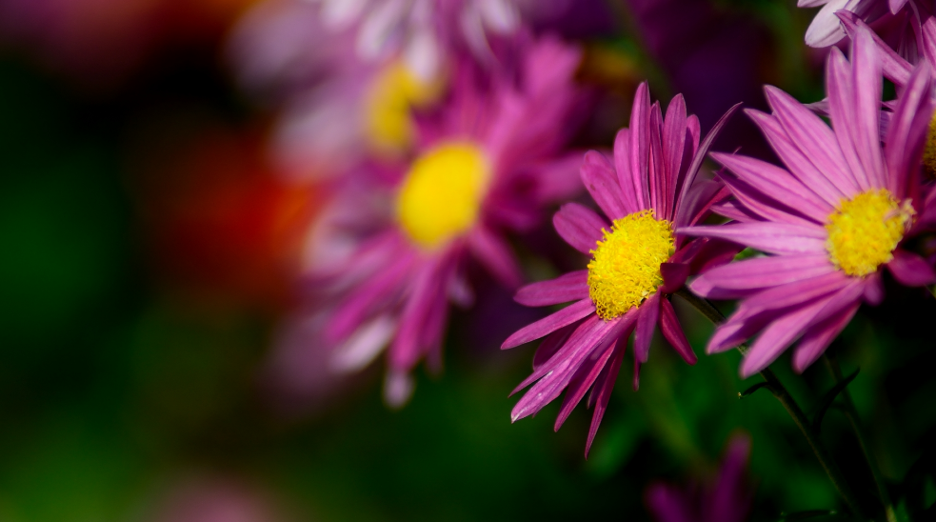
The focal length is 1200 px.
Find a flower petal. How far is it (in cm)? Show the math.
Location: (550, 323)
Edges: (501, 346), (593, 303)
Size in the image = √((593 - 501)² + (346 - 303)²) = 102 px
Real size ≈ 1.5 cm
Distance = focal length × real size / size in the image = 1200 × 1.5 / 102 = 17.6 cm
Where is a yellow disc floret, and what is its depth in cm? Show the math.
Location: (628, 263)
Edges: (598, 315), (654, 217)
Size in the image = √((654 - 598)² + (315 - 217)²) = 113 px
Real size ≈ 1.6 cm
Distance = focal length × real size / size in the image = 1200 × 1.6 / 113 = 17.0 cm
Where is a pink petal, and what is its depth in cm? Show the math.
Location: (766, 236)
Edges: (677, 230), (824, 240)
Size in the image = √((824 - 677)² + (240 - 230)²) = 147 px
Real size ≈ 2.0 cm
Distance = focal length × real size / size in the image = 1200 × 2.0 / 147 = 16.3 cm
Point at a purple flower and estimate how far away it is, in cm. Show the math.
Location: (621, 260)
Edges: (555, 426), (681, 97)
Size in the image = √((681 - 555)² + (426 - 97)²) = 352 px
Real size ≈ 5.0 cm
Distance = focal length × real size / size in the image = 1200 × 5.0 / 352 = 17.0 cm
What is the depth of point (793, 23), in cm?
23.4
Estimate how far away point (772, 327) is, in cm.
14.8
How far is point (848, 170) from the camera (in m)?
0.162
